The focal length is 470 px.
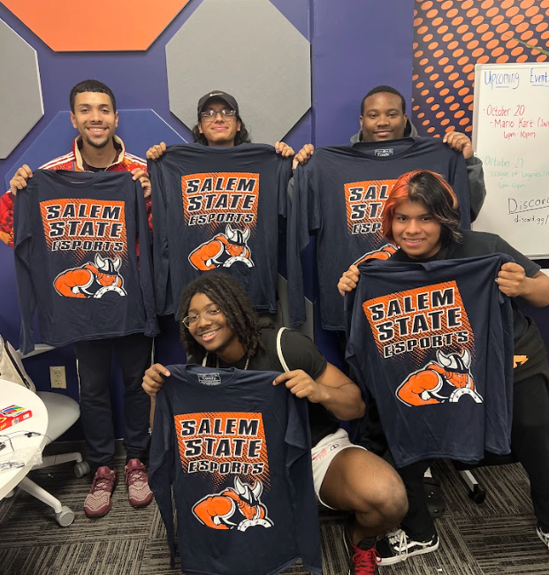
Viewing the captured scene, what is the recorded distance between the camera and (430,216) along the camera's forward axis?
1620 mm

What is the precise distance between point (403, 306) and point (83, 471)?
6.36ft

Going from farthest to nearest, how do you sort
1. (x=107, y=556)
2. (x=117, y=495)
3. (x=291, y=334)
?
(x=117, y=495) > (x=107, y=556) > (x=291, y=334)

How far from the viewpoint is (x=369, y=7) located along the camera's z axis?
2346mm

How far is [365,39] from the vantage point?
238 centimetres

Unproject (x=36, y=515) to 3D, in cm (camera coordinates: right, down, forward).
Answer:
(-113, 108, 224)

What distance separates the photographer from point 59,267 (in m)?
2.15

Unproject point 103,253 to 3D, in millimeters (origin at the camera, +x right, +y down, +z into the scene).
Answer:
(-778, -157, 2154)

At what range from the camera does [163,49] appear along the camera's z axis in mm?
2406

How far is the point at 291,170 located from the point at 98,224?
0.91 metres

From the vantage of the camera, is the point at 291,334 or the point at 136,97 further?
the point at 136,97

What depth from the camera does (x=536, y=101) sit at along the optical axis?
246 cm

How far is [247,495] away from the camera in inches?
61.3

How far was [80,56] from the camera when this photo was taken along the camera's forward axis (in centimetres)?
240

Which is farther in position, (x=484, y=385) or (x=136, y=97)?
(x=136, y=97)

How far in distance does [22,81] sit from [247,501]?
2.28m

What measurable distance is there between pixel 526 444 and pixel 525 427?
81mm

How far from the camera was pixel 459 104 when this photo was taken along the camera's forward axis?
2.63 meters

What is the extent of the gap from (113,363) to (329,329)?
131 cm

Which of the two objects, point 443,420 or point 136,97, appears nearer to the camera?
point 443,420

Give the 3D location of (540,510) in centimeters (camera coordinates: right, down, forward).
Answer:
(106, 89, 188)

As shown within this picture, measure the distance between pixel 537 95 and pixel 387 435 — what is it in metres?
1.94

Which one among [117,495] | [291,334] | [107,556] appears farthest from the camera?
[117,495]
